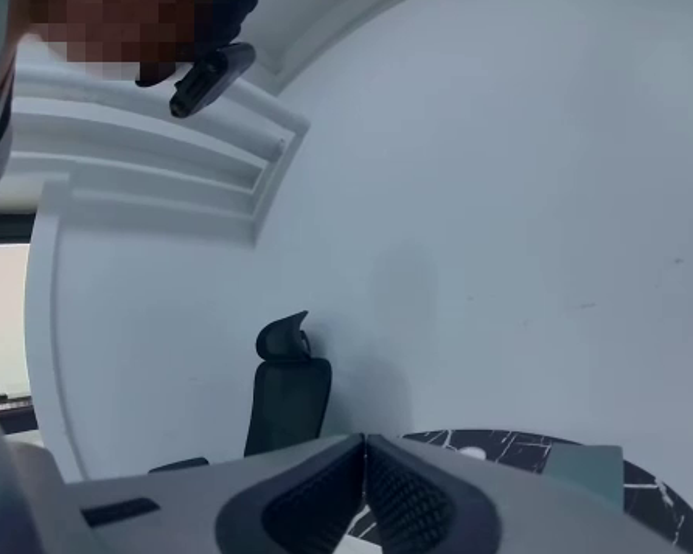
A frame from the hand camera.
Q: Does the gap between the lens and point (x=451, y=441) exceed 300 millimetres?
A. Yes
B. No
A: A.
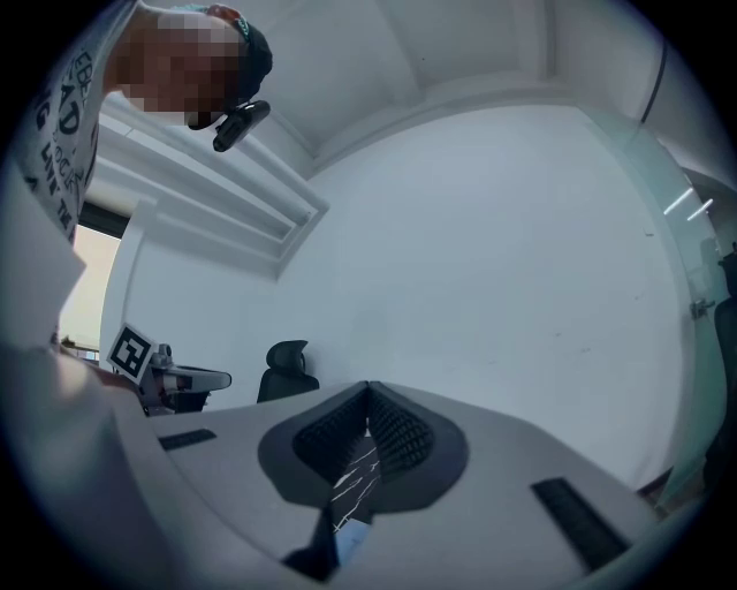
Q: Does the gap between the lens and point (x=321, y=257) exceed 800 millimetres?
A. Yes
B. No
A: A.
